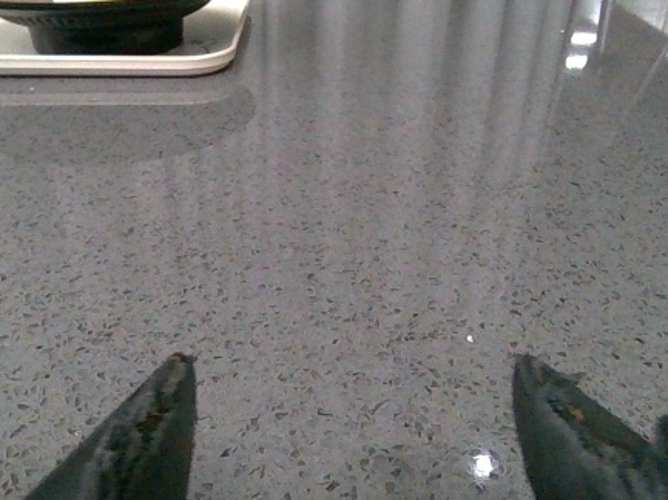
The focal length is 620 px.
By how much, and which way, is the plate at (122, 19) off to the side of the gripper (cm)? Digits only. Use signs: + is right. -12.0
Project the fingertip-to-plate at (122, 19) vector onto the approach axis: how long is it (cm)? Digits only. 34.3
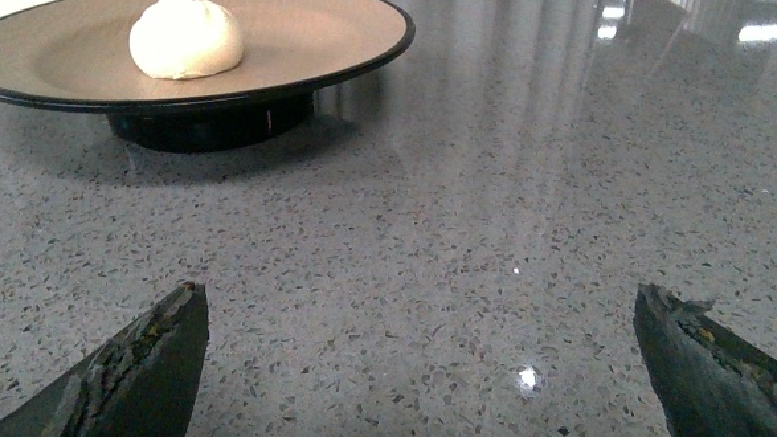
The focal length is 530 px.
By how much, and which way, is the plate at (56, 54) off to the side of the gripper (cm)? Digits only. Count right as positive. -17.8
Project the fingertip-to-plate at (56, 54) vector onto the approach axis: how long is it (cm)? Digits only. 20.5
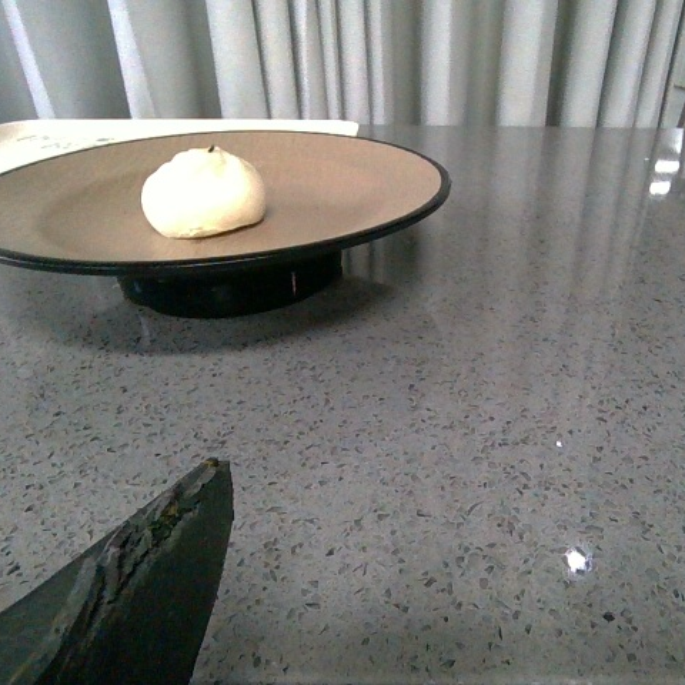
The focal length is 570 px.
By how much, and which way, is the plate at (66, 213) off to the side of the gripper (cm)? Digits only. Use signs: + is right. -18.1
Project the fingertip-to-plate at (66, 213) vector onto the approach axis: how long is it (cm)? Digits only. 20.7
